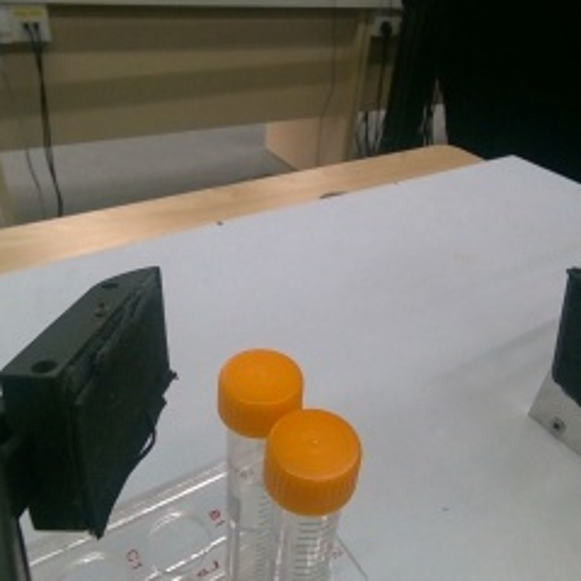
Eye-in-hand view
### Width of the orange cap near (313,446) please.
0.020m

